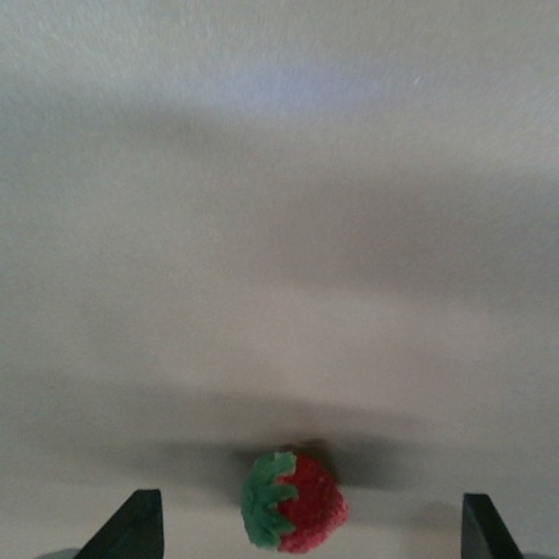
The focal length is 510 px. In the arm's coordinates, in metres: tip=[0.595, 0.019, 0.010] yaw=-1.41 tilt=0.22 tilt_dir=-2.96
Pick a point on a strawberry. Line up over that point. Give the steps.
Strawberry: at (293, 504)
Going straight down, the gripper lands at: (317, 504)
Offset right in the picture ~ -0.007 m
Offset up in the picture ~ 0.007 m
Picture right, in the arm's axes = (cos(yaw), sin(yaw)) = (cos(-1.41), sin(-1.41)) = (0.160, -0.987)
Picture up, in the arm's axes = (-sin(yaw), cos(yaw)) = (0.987, 0.160)
Move = offset right * picture right + offset up * picture up = -0.007 * (0.160, -0.987) + 0.007 * (0.987, 0.160) = (0.006, 0.008) m
Target = tip + move = (0.595, 0.019) + (0.006, 0.008) = (0.601, 0.027) m
Length of the move = sqrt(0.006**2 + 0.008**2) = 0.010 m
Lined up already (within 0.02 m)? 0.010 < 0.02, so yes
